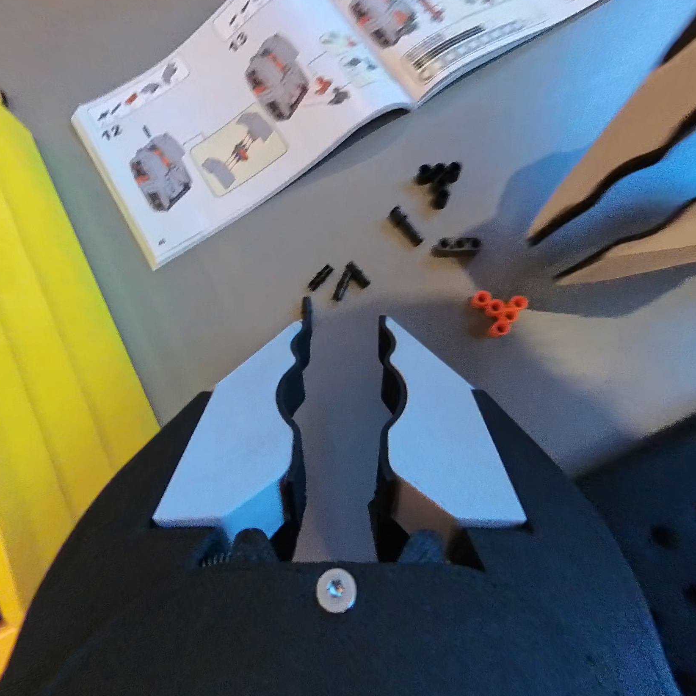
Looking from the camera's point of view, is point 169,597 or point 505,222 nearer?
point 169,597

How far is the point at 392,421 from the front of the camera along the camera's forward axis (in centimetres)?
8.4

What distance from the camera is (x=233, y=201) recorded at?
0.203 meters

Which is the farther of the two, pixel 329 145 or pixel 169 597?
pixel 329 145

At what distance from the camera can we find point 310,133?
19.9 centimetres

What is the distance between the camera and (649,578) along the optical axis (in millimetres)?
135

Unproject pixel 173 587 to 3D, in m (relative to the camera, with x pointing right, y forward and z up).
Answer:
(-0.026, 0.050, -0.036)

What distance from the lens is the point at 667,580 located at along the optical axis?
0.440ft

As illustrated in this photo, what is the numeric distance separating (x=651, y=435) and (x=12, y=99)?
1.415 feet

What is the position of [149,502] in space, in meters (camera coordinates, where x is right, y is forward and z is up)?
(-0.039, 0.066, -0.030)

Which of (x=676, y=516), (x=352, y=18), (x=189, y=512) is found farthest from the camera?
(x=352, y=18)

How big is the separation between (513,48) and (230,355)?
0.825 ft

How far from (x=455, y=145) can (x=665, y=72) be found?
10.1 cm

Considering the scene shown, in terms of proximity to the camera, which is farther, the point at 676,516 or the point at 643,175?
the point at 643,175

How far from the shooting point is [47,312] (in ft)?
0.455

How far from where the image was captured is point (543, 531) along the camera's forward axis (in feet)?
0.200

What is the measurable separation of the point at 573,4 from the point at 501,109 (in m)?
0.083

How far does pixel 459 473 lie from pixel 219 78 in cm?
26.4

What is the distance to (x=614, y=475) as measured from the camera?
0.149 m

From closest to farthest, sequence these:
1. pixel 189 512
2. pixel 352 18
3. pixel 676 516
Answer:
pixel 189 512 < pixel 676 516 < pixel 352 18

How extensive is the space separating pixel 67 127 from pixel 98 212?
0.069 m

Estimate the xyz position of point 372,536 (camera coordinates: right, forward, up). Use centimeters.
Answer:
(1.2, 16.4, -9.2)

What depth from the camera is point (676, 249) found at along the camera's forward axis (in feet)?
0.400
